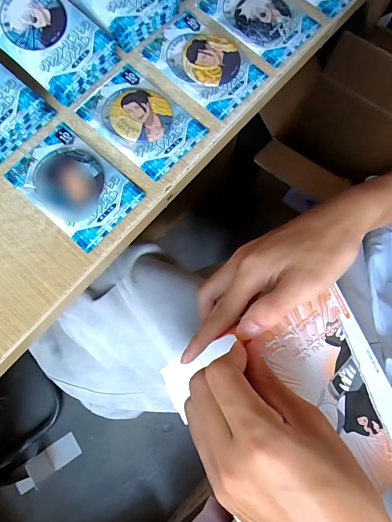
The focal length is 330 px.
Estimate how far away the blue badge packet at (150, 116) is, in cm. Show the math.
Edge pixels: (100, 85), (184, 156)
Actual size: about 9.8 cm
Size in pixels = sqrt((184 - 100)^2 + (156 - 85)^2) = 110 px
Depth = focal length * actual size / size in pixels = 330 * 9.8 / 110 = 29.4 cm
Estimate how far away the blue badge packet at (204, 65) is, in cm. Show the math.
Edge pixels: (164, 28), (247, 98)
Actual size: about 10.2 cm
Size in pixels = sqrt((247 - 164)^2 + (98 - 28)^2) = 109 px
Depth = focal length * actual size / size in pixels = 330 * 10.2 / 109 = 30.9 cm
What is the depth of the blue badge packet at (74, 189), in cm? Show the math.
Edge pixels: (33, 148), (116, 224)
Actual size: about 9.6 cm
Size in pixels = sqrt((116 - 33)^2 + (224 - 148)^2) = 113 px
Depth = focal length * actual size / size in pixels = 330 * 9.6 / 113 = 28.0 cm
